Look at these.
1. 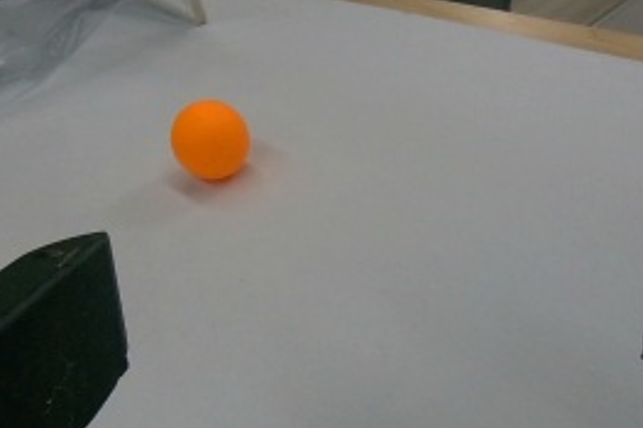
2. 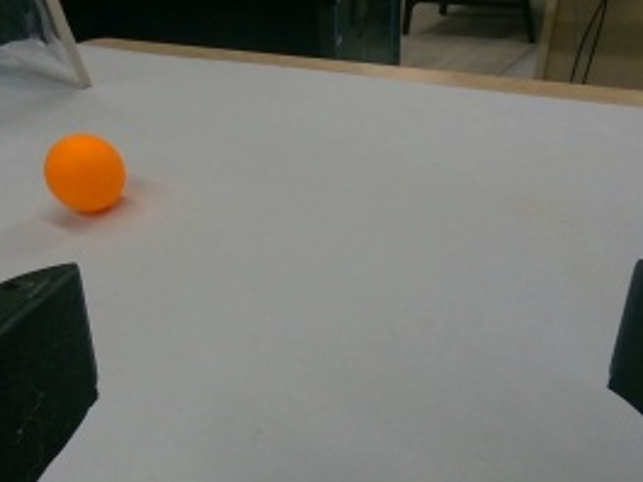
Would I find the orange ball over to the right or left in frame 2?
left

